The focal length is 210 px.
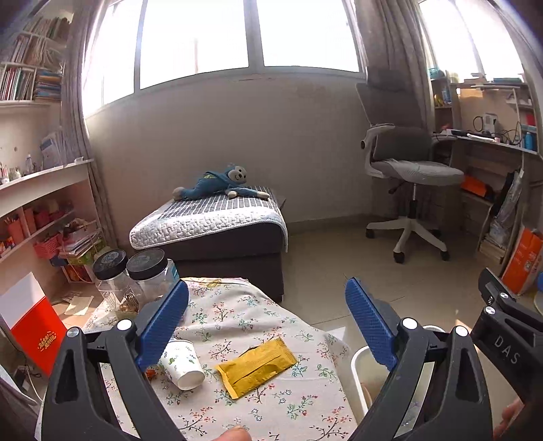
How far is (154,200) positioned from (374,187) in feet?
4.761

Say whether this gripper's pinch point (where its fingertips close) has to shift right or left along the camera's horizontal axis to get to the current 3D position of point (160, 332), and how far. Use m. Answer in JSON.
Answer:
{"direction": "left", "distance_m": 0.049}

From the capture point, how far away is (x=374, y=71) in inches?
36.72

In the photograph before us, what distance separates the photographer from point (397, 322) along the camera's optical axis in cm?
7.1

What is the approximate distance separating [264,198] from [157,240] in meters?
0.429

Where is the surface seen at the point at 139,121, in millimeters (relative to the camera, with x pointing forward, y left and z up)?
(997, 783, 634)

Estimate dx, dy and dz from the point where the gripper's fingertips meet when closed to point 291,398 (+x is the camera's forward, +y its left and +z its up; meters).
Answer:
(0.103, -0.037, -0.227)

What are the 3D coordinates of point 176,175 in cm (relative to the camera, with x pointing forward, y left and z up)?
(115.5, 54.5, 29.5)

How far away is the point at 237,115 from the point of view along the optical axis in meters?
1.077

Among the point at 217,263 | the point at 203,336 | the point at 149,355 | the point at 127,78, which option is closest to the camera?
the point at 149,355

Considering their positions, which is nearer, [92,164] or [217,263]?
[217,263]

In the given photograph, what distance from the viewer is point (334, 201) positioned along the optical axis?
1.330 metres

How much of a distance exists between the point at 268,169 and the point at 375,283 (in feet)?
2.794

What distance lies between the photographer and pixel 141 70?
2.911 feet

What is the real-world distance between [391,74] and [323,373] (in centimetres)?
158.4

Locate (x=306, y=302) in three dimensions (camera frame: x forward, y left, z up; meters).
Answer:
(0.781, -0.154, -0.306)

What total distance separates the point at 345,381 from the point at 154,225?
71.8cm

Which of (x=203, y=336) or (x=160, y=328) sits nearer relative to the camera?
(x=160, y=328)

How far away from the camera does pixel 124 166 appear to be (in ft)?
3.533

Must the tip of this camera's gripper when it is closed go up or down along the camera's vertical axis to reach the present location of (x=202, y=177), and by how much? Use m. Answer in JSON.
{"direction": "up", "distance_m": 0.253}

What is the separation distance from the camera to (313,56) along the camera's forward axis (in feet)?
3.306

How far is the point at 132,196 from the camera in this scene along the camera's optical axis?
3.782ft

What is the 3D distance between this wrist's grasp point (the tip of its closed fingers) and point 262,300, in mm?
392

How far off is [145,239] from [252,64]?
3.613ft

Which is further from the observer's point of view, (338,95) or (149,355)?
(338,95)

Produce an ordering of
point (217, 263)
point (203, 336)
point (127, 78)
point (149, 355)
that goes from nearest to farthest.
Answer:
point (149, 355) < point (203, 336) < point (217, 263) < point (127, 78)

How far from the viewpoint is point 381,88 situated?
97.4cm
